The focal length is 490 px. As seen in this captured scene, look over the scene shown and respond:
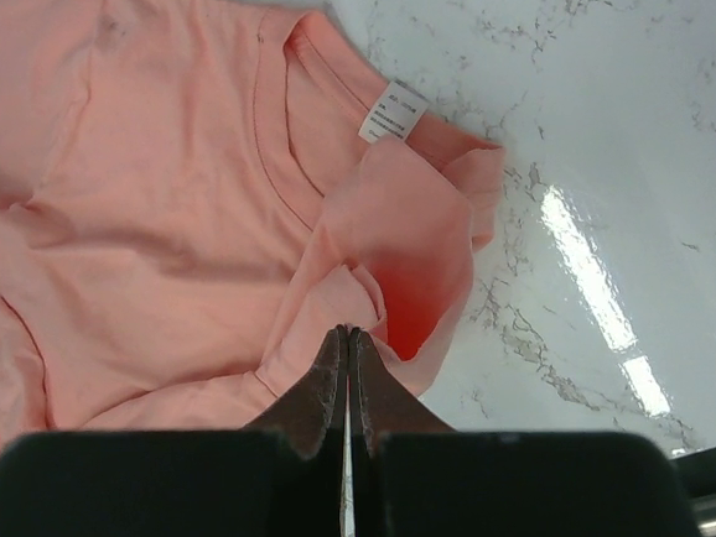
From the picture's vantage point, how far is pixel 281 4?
27.5 cm

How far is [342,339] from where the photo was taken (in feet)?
0.44

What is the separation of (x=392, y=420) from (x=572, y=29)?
0.23m

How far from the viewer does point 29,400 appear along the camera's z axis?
0.40 meters

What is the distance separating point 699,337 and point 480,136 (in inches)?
5.96

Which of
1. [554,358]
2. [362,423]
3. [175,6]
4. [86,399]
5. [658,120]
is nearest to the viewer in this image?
[362,423]

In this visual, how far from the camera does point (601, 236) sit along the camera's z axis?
0.25m

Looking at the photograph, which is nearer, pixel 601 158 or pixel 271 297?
pixel 601 158

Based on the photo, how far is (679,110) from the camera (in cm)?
22.8

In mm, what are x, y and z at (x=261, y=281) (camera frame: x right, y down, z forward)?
(-62, 8, 312)

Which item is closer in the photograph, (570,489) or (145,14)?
(570,489)

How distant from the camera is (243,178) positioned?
11.88 inches

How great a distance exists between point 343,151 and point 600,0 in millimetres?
145

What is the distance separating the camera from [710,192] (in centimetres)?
23.0

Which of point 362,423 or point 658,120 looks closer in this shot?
point 362,423

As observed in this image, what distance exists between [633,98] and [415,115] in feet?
0.35

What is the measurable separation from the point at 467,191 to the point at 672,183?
99 millimetres

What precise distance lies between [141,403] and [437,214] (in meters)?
0.27

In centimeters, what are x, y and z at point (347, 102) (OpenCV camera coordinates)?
(-0.6, -9.4, 27.3)

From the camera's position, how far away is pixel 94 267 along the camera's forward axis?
1.158 feet

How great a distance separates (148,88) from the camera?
12.23 inches

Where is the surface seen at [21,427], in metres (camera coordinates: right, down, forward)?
(-0.284, 0.134, 0.401)

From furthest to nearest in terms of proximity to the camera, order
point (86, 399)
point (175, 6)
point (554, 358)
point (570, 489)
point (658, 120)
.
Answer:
point (86, 399) > point (175, 6) > point (554, 358) > point (658, 120) > point (570, 489)
